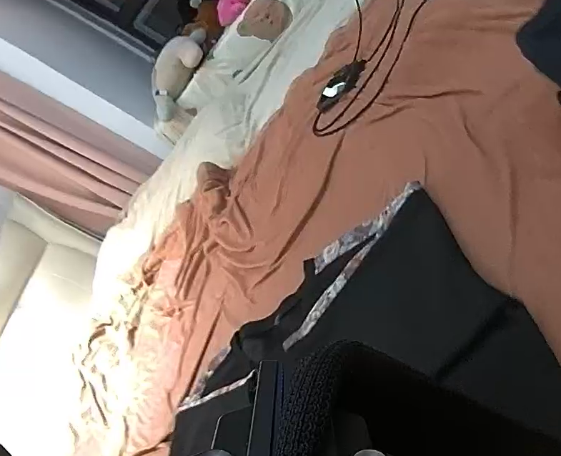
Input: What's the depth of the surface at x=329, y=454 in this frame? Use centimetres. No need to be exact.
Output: 8 cm
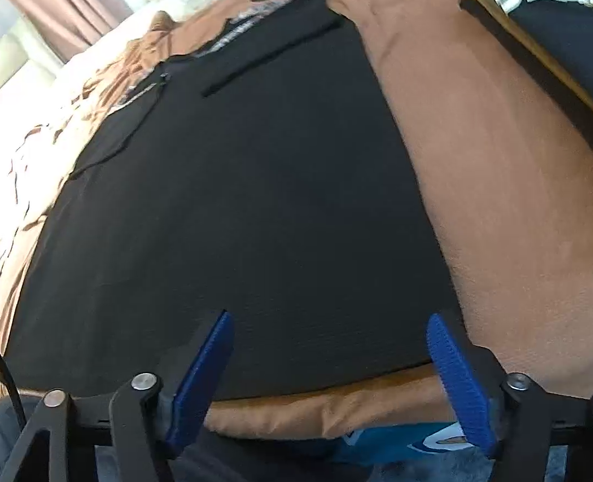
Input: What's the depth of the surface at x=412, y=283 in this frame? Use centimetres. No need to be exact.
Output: 21 cm
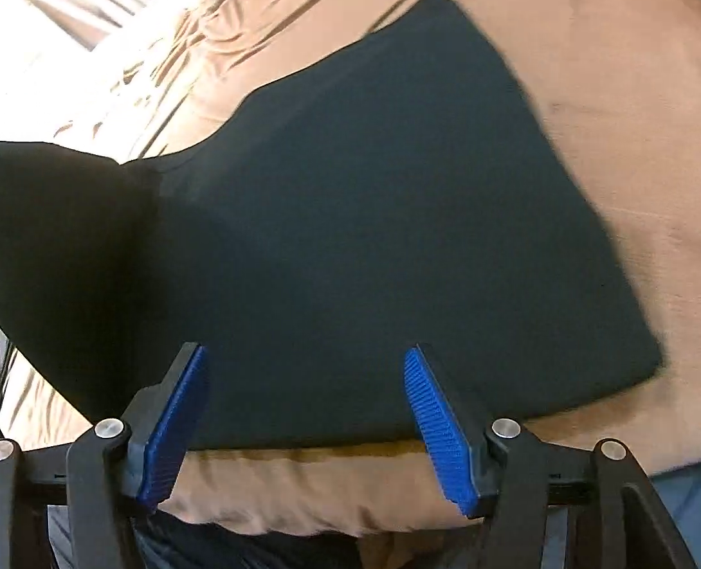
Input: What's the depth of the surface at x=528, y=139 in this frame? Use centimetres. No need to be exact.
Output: 18 cm
